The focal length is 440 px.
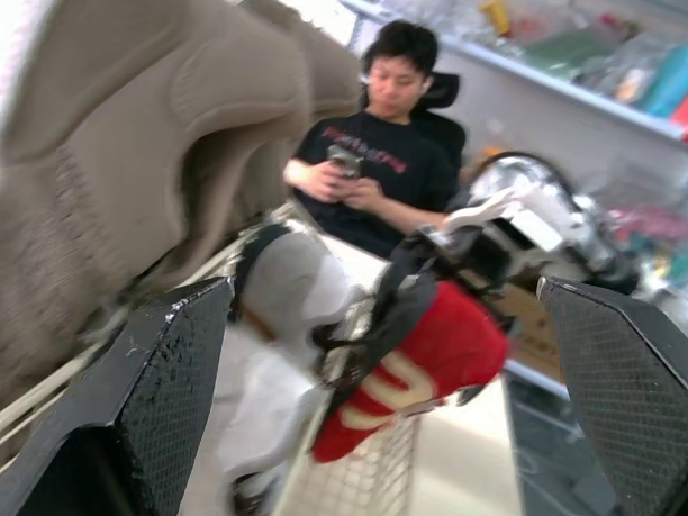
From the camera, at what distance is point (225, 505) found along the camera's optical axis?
0.456 feet

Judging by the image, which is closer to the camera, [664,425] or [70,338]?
[664,425]

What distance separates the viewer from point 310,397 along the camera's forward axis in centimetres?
16.0

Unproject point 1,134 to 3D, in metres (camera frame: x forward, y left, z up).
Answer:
(0.104, 0.081, 0.029)

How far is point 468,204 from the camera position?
12.58 inches

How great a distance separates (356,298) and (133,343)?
0.572 ft

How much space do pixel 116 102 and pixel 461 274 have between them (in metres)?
0.228

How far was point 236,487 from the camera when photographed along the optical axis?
14.0 cm

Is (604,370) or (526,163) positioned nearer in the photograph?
(604,370)

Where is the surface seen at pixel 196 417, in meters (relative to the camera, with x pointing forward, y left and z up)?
(0.080, 0.027, -0.029)

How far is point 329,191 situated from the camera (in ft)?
3.319

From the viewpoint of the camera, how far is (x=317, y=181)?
100.9cm

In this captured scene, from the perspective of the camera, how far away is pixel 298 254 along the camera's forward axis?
0.232 meters

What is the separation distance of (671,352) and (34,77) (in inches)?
5.58

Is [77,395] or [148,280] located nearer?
[77,395]

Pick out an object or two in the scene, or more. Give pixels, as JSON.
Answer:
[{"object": "person", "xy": [378, 156]}]

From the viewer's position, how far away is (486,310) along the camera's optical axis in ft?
0.900

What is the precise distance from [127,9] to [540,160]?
11.56 inches
